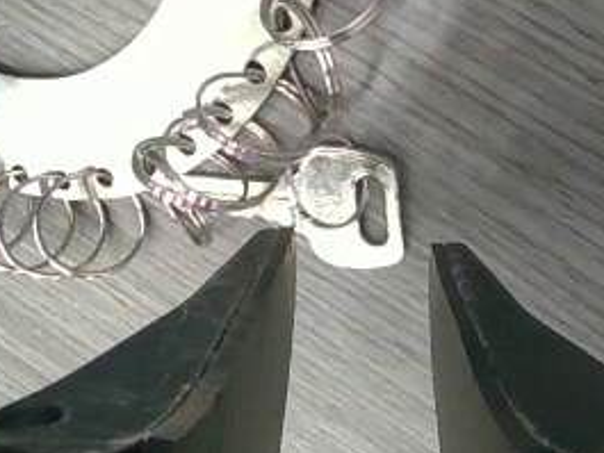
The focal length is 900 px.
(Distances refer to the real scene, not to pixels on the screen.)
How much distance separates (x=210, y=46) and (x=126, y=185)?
1.54 inches

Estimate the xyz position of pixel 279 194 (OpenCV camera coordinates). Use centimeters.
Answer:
(-0.4, -0.6, 17.6)

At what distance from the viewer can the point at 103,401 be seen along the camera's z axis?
82 millimetres

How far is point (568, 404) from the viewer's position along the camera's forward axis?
0.258ft

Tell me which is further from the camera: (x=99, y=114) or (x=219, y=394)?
(x=99, y=114)

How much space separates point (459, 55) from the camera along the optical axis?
5.86 inches

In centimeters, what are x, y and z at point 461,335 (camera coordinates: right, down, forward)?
(1.8, 1.2, 10.0)

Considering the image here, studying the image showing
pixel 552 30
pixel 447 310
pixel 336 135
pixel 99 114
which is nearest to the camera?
pixel 447 310

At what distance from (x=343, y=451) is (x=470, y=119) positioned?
8.1cm

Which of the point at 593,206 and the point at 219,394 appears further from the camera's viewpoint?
the point at 593,206

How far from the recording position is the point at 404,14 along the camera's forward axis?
150mm

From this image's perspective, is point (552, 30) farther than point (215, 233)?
No

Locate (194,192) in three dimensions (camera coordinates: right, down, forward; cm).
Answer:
(-2.2, -0.7, 18.4)

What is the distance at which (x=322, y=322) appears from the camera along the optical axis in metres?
0.183

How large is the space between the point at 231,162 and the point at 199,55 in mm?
22

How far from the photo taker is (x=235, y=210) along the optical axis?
0.596ft

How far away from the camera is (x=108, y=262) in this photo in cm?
20.2

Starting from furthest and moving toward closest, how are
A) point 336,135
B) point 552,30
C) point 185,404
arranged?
point 336,135 > point 552,30 > point 185,404

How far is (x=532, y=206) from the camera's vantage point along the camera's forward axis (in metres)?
0.154

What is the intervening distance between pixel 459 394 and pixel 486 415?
23 millimetres

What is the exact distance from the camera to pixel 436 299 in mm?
129

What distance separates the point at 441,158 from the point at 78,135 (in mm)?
79

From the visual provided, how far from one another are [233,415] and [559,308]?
85mm
